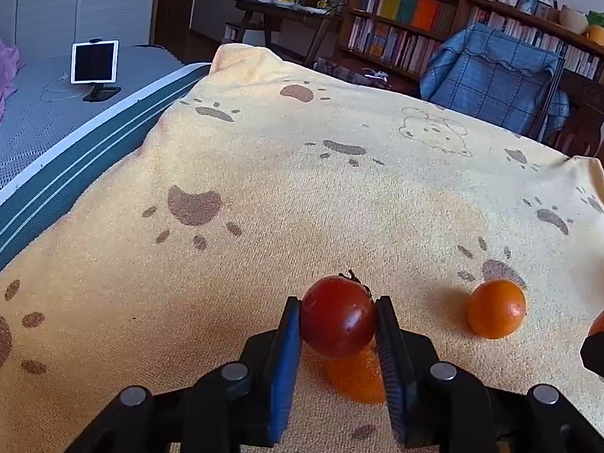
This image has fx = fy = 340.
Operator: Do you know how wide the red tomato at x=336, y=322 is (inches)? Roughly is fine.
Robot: 1 in
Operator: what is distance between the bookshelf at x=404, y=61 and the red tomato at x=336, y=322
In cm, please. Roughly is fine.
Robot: ~195 cm
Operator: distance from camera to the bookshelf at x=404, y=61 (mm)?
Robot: The camera is 1777 mm from the bookshelf at x=404, y=61.
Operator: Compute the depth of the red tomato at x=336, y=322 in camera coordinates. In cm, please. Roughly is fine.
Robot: Roughly 11 cm from the viewpoint.
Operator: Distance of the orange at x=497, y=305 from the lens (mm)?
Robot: It's roughly 181 mm from the lens.
